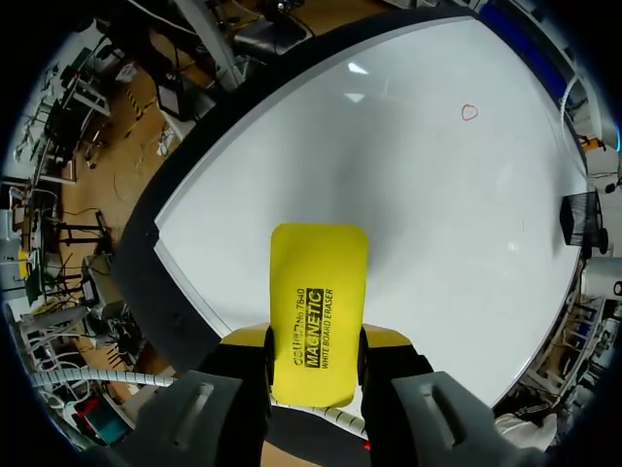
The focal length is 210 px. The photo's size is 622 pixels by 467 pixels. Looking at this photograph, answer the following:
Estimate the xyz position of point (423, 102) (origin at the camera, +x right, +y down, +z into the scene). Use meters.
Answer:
(0.119, -0.151, 0.168)

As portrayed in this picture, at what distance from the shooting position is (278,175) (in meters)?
0.177

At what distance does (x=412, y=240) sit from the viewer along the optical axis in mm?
171

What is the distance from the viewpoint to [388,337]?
0.269 feet

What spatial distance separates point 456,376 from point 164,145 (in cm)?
156.5

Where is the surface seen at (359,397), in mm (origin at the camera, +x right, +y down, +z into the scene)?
(47, 172, 169)

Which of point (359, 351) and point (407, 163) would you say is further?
point (407, 163)

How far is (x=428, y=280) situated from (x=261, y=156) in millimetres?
196

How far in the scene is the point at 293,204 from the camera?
0.579 feet

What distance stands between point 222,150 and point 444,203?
0.748ft

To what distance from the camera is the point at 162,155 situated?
968 millimetres

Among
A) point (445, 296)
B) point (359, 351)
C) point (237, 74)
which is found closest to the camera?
point (359, 351)

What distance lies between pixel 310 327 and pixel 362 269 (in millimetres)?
35

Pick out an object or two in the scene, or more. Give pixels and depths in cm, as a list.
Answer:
- yellow eraser [316,311]: 8.8 cm

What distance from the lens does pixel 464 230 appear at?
168 mm

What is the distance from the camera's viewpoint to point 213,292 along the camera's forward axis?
0.595 ft

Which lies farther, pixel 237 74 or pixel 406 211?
pixel 237 74

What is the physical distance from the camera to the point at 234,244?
7.07 inches
